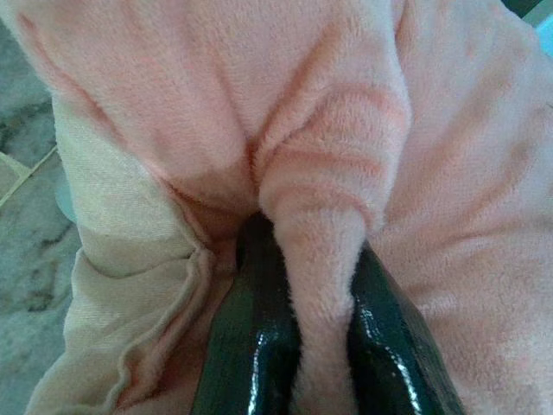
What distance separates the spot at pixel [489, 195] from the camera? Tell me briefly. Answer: Along the camera's viewing axis, the spot at pixel [489, 195] is 10.2 cm out.
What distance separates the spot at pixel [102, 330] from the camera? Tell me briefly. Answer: Along the camera's viewing axis, the spot at pixel [102, 330] is 9.7 cm out.
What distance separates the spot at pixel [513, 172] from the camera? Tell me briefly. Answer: Along the camera's viewing axis, the spot at pixel [513, 172] is 10.7 cm out.
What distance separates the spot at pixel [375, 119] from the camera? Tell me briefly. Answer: Along the camera's viewing axis, the spot at pixel [375, 119] is 6.8 cm out.
